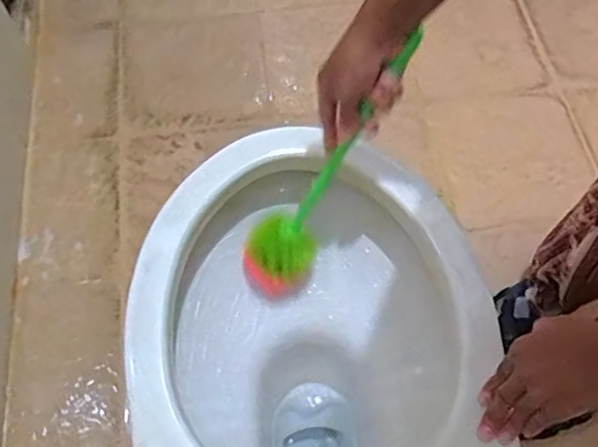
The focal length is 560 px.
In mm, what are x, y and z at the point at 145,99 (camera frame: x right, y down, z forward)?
(-315, -255, 1138)

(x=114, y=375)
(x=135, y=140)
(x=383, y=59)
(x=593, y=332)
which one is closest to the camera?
(x=593, y=332)

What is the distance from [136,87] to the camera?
1144 millimetres

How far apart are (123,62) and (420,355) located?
2.902ft

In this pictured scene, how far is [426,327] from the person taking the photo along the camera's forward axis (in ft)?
2.107

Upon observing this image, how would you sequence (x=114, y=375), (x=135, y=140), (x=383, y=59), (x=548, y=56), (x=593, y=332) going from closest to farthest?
(x=593, y=332) → (x=383, y=59) → (x=114, y=375) → (x=135, y=140) → (x=548, y=56)

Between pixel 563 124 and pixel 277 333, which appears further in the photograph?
pixel 563 124

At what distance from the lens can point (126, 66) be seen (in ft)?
3.816

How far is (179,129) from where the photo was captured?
111.6 cm

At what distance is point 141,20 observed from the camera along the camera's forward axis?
123.3 cm

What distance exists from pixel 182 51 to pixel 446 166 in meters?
0.610

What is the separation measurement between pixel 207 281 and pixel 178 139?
53.4cm

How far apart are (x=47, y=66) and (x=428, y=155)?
31.68 inches

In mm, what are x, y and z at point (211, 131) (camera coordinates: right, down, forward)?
(-177, -187, 1119)

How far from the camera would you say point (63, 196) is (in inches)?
41.27

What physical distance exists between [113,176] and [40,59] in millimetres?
326

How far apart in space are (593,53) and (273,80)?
0.722 metres

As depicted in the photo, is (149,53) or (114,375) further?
(149,53)

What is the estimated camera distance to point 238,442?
593 millimetres

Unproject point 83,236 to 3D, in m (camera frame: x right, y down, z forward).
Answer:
(-0.389, 0.023, 1.002)

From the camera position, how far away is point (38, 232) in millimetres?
1001

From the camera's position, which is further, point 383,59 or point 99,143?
point 99,143

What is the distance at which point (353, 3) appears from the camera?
1.270 m
